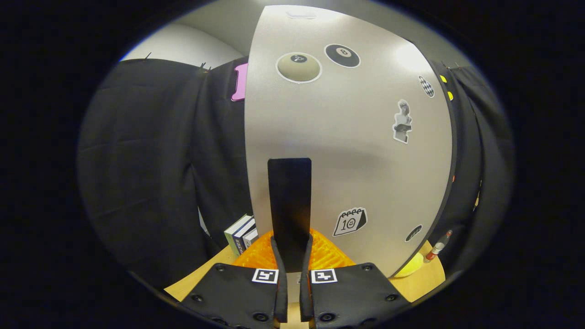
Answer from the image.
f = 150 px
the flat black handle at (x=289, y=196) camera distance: 0.12 m
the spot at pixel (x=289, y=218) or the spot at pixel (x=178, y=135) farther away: the spot at pixel (x=178, y=135)
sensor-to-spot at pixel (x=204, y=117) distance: 0.71 m
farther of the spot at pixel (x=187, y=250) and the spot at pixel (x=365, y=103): the spot at pixel (x=187, y=250)
